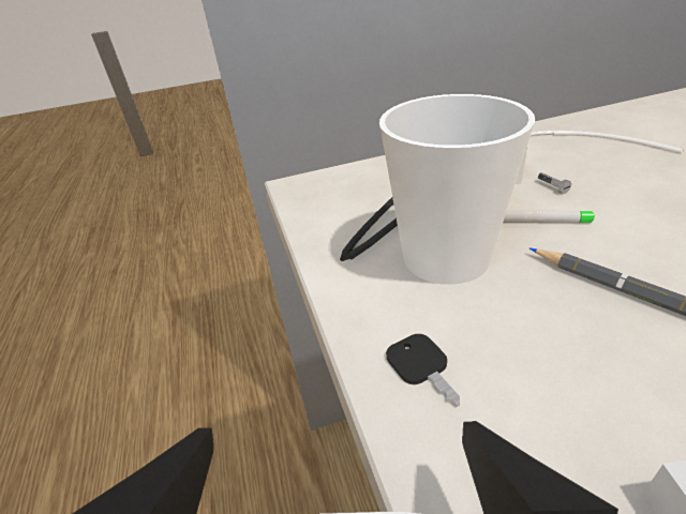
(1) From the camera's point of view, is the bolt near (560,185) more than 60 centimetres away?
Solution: no
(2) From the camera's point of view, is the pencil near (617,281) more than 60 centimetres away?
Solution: no
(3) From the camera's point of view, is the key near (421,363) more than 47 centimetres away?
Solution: no
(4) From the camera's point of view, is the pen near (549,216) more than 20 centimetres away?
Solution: yes
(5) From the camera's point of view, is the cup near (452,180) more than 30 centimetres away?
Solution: no
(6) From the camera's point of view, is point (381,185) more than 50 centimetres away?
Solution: no
